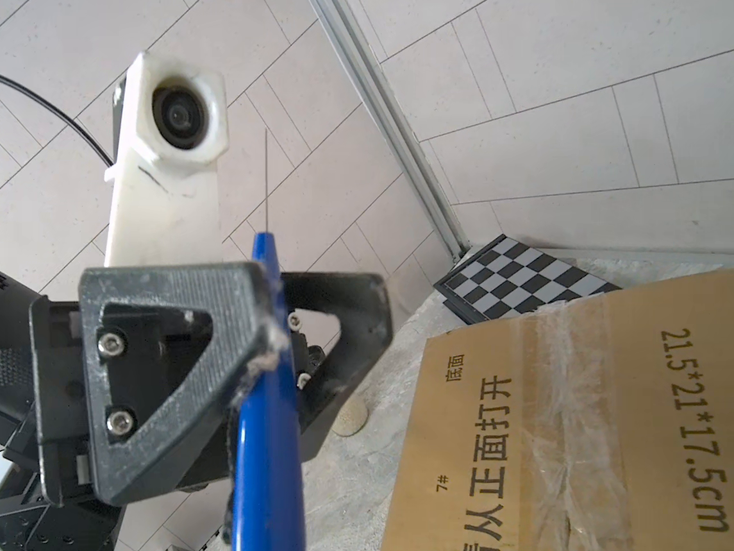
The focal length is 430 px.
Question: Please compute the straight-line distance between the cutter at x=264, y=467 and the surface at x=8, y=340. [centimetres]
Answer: 17

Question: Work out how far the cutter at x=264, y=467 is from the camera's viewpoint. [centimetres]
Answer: 8

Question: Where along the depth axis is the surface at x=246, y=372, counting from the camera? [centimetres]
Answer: 8

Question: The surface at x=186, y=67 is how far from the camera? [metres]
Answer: 0.16

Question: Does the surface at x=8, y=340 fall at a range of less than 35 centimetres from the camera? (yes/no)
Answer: yes

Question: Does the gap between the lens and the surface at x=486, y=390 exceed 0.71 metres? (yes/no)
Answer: no

